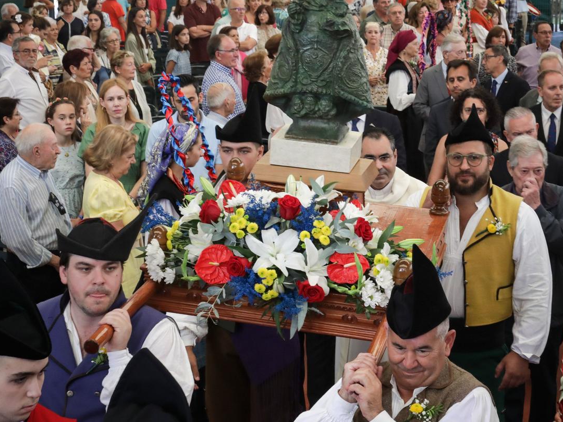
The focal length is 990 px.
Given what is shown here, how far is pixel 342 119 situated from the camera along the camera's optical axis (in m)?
4.59

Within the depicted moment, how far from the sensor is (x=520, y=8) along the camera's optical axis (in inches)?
719

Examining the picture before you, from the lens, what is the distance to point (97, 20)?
1190 centimetres

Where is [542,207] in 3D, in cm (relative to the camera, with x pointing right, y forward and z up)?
(145, 539, 2)

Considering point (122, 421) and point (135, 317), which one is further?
point (135, 317)

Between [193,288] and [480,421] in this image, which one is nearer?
[480,421]

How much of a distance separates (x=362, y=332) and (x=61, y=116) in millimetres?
3759

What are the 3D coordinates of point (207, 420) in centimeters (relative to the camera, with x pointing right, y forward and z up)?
(-44, 608, -126)

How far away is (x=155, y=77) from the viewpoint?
11976 mm

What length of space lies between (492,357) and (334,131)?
4.60 ft

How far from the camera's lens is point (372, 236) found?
3.87 m

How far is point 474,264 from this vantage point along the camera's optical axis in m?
4.78

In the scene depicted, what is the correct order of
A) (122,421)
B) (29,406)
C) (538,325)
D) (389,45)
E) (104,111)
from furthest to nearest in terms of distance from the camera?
(389,45) → (104,111) → (538,325) → (29,406) → (122,421)

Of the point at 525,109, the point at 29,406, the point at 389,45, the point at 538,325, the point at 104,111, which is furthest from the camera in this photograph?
the point at 389,45

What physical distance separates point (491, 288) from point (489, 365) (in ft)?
1.30

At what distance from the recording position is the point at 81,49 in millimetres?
8945

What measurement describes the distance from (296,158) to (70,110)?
9.10 ft

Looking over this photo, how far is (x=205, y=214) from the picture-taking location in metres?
3.94

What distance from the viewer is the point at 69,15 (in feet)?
46.4

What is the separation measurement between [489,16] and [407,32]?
3447mm

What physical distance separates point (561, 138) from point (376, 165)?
114 inches

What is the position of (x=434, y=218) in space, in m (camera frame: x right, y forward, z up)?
(0.69, 4.43, -0.03)

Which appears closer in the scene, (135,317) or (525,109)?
(135,317)
